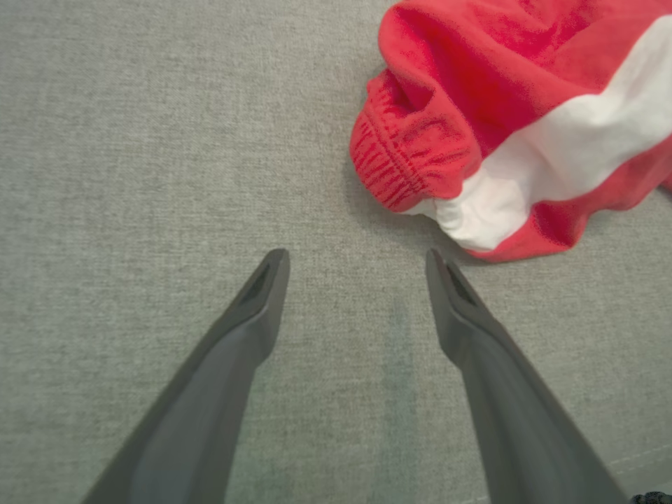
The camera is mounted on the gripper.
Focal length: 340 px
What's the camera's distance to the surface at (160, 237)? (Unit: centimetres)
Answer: Close to 11.4 centimetres.
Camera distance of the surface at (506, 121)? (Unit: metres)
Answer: Approximately 0.121 metres.
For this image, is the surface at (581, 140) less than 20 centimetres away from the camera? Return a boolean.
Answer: True
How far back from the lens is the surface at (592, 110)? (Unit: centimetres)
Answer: Maybe 10.3 centimetres.
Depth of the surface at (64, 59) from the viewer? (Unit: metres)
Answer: It's roughly 0.131 metres from the lens.
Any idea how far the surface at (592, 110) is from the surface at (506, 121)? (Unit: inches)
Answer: 1.1 inches or so.
